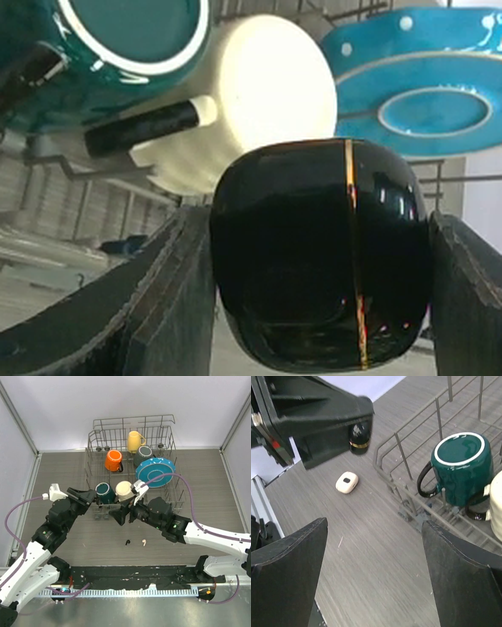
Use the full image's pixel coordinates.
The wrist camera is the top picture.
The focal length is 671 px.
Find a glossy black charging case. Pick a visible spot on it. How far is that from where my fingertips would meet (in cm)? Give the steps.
Where the fingertips would meet: at (322, 232), depth ≈ 14.9 cm
Glossy black charging case: at (320, 257), depth ≈ 13.3 cm
Forward = object depth − fingertip depth = 13.3 − 14.9 = -1.6 cm
Right of the fingertips ≈ 0.0 cm
Down from the fingertips ≈ 0.3 cm
Distance = √(forward² + right² + down²) = √((-1.6)² + 0.0² + 0.3²) = 1.6 cm
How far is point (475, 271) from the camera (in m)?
0.108
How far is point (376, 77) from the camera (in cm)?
42.3
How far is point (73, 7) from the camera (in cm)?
23.3
